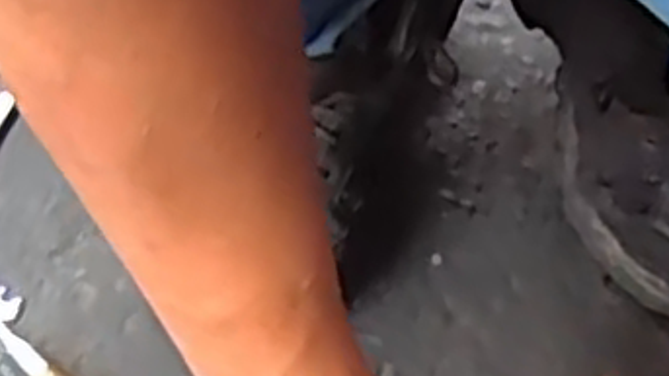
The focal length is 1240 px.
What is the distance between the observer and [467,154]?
0.781m

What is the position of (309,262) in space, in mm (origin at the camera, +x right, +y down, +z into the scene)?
(-8, 23, 387)

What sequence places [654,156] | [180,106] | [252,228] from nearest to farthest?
[180,106], [252,228], [654,156]

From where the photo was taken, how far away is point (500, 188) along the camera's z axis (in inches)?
30.38

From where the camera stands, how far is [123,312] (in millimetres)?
713

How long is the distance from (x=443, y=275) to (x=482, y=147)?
9.6 centimetres

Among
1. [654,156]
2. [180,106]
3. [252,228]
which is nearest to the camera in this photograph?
[180,106]

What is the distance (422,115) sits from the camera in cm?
78.7

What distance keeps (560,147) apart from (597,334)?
12.1 centimetres

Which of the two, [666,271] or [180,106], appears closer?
[180,106]

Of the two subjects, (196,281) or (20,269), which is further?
(20,269)

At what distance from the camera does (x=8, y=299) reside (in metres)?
0.705

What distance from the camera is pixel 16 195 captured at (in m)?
0.737

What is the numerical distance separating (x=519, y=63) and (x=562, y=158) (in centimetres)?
7.8

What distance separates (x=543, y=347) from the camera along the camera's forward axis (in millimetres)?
721

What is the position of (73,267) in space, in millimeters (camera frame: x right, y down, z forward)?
(-155, 47, 722)

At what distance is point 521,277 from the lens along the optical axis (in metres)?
0.743

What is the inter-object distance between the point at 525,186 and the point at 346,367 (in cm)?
38.8

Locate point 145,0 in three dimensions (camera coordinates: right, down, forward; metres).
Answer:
(-0.048, -0.048, 0.313)

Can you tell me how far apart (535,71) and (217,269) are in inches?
18.99

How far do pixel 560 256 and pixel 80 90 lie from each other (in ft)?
1.572

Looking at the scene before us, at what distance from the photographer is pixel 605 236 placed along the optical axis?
2.408 feet
